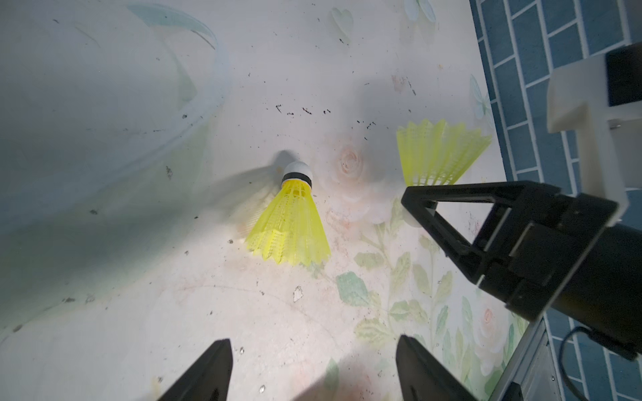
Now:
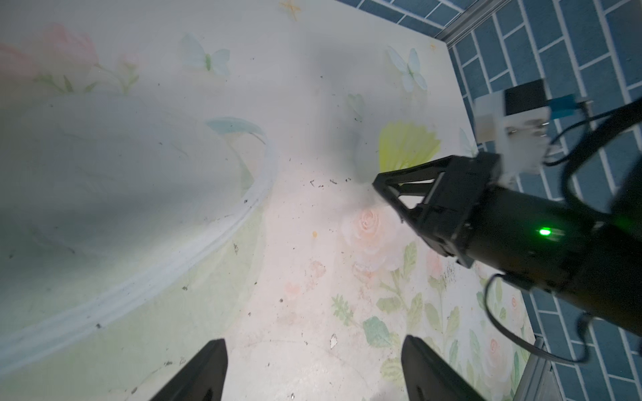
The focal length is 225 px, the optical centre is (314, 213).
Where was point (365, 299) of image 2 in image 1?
[340, 252]
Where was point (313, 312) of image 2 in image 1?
[272, 259]
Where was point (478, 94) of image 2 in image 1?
[497, 37]
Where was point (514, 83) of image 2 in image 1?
[541, 21]
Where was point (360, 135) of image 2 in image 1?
[347, 61]
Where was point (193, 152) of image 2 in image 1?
[107, 41]
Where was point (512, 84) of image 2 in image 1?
[539, 22]
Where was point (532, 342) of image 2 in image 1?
hidden
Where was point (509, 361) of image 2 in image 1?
[503, 333]
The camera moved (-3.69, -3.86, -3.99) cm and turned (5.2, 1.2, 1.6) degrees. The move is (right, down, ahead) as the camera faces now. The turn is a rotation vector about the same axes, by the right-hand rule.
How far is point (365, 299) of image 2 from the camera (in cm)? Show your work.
In image 1: (340, 252)
Lens distortion: small
Without the rotation = (340, 252) rotated by (-5.2, -1.2, -1.6) degrees = (337, 273)
Disparity in x = 337 - 365 = -28 px
Pixels from centre = 337 - 314 = 23 px
Depth = (focal length * move right - pixels from centre * move ahead) / disparity = (225 * (-3.69) - 23 * (-3.99)) / (-28) = (-830.25 - (-91.77)) / (-28) = -738.48 / (-28) = 26.4 cm
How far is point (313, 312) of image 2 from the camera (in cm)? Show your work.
In image 1: (272, 259)
Lens distortion: small
Without the rotation = (272, 259) rotated by (-5.2, -1.2, -1.6) degrees = (268, 282)
Disparity in x = 268 - 313 = -45 px
Pixels from centre = 268 - 314 = -46 px
Depth = (focal length * move right - pixels from centre * move ahead) / disparity = (225 * (-3.69) - (-46) * (-3.99)) / (-45) = (-830.25 - 183.54) / (-45) = -1013.79 / (-45) = 22.5 cm
